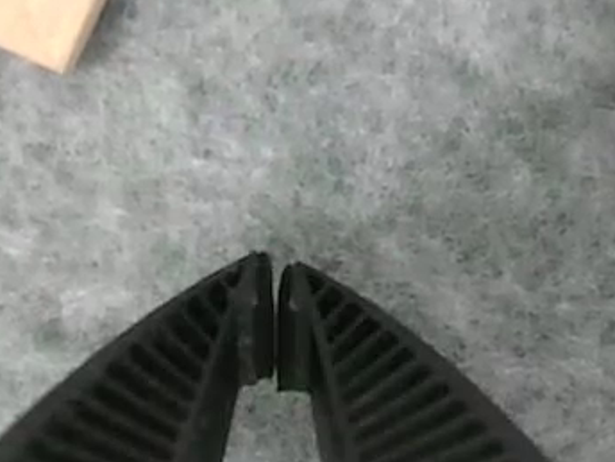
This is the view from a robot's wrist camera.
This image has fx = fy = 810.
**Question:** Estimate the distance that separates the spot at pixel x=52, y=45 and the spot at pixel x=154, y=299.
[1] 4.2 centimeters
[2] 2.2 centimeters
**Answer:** [1]

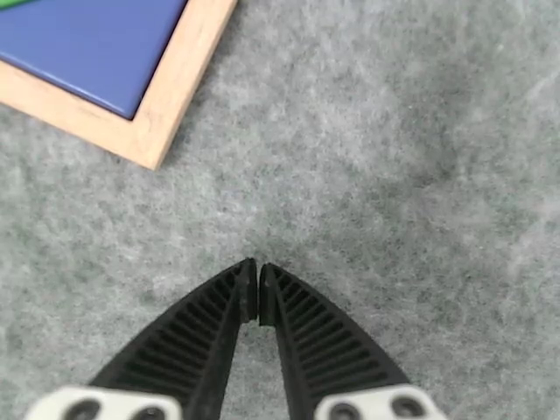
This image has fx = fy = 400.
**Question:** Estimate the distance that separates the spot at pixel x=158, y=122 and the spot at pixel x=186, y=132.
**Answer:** 1.1 centimeters

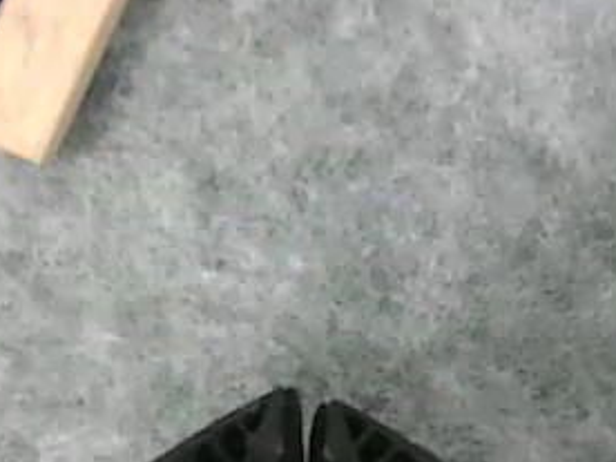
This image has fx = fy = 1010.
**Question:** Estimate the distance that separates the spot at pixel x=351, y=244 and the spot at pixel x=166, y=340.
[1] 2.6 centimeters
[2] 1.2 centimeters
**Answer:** [1]

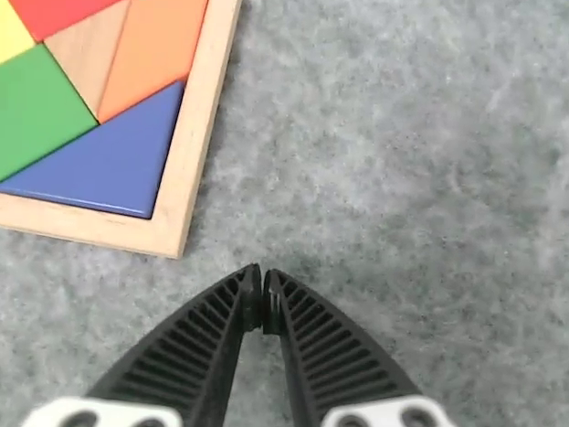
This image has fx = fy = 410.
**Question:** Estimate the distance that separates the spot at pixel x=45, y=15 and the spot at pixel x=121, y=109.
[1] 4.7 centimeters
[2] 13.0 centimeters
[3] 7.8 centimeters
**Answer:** [1]

